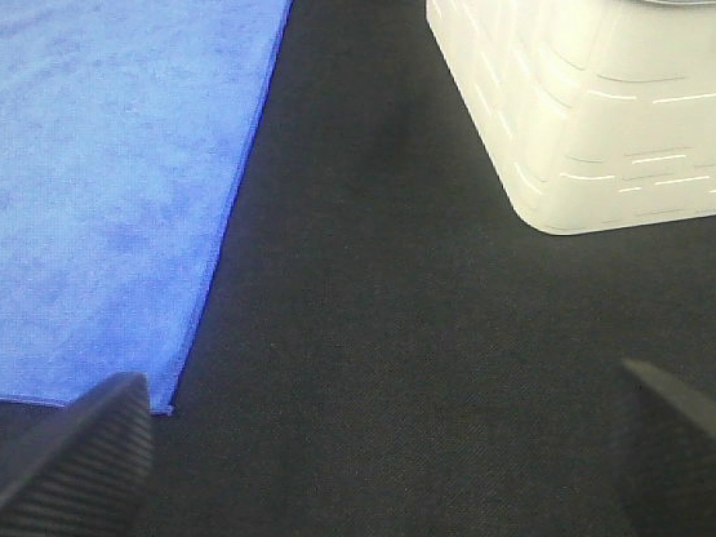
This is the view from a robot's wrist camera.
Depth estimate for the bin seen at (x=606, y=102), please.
Approx. 34.6 cm

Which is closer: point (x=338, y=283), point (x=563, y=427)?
Point (x=563, y=427)

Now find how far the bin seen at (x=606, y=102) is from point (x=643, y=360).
Approx. 16.1 cm

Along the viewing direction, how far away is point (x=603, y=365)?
Approx. 39.7 cm

